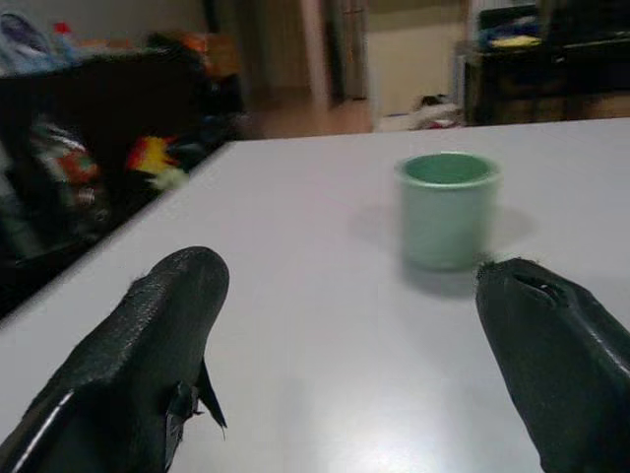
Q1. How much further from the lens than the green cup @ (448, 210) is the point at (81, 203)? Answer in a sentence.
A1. I'd say 106.3 cm.

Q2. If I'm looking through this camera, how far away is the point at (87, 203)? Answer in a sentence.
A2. That's 136.0 cm.

